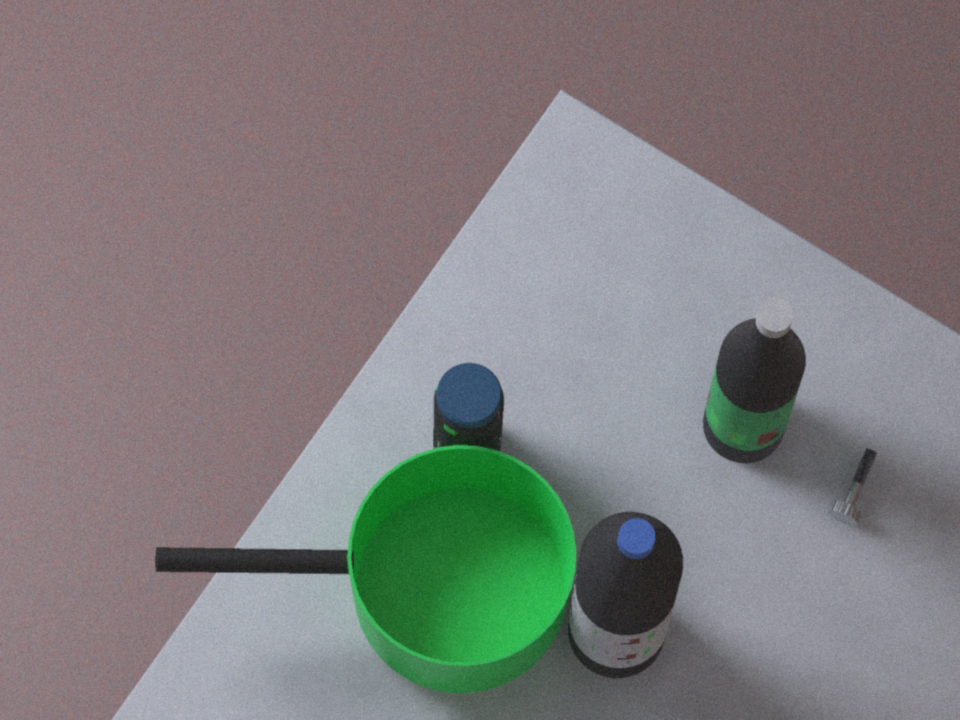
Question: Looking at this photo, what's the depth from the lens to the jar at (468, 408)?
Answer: 3.04 metres

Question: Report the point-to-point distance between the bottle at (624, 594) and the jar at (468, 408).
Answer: 0.25 metres

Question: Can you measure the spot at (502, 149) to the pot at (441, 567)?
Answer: 1.04 metres

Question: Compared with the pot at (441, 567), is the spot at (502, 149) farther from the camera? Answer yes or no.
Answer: yes

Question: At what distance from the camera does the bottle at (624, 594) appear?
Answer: 2.89 metres

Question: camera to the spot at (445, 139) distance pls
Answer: 4.09 metres

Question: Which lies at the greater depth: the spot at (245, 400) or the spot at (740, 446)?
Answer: the spot at (245, 400)

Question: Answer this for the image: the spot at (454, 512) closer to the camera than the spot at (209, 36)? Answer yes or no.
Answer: yes

